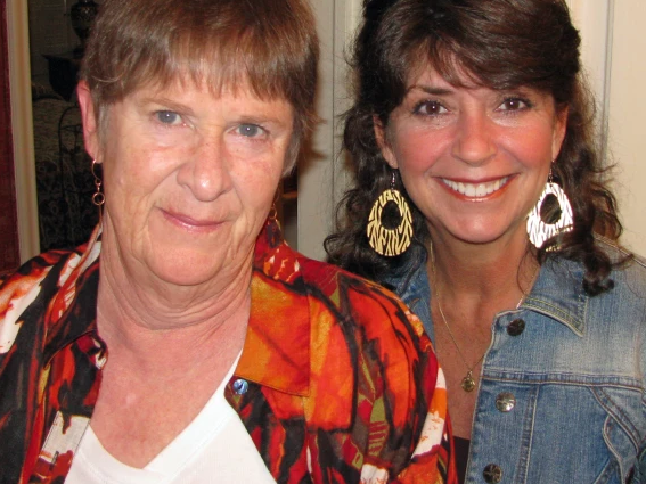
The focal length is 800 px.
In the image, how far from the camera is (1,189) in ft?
10.7

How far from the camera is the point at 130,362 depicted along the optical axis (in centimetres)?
123

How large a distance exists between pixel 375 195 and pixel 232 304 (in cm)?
42

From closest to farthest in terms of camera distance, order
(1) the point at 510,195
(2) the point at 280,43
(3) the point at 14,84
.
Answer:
(2) the point at 280,43 < (1) the point at 510,195 < (3) the point at 14,84

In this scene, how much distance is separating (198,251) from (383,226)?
50cm

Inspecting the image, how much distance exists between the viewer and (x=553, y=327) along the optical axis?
1381mm

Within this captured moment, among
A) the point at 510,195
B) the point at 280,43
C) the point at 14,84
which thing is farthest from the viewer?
the point at 14,84

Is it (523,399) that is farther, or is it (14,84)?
(14,84)

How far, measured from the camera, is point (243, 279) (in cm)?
124

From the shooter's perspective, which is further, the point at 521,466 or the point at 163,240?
the point at 521,466

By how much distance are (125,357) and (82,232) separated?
3302mm

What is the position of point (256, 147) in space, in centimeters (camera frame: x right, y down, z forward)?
(-9, -13, 111)

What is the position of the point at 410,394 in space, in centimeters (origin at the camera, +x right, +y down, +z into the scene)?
(13, 22, 117)

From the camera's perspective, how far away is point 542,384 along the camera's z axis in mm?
1354

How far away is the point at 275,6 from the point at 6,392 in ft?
2.18

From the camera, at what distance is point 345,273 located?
127 cm

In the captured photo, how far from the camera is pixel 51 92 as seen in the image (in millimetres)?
4489

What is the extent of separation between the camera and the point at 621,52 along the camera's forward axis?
1.34m

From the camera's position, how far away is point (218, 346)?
1.23 m

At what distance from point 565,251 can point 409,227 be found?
0.96ft

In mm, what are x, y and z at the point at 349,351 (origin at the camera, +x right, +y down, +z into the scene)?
(39, 160, 1178)

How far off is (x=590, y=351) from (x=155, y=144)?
0.79 m
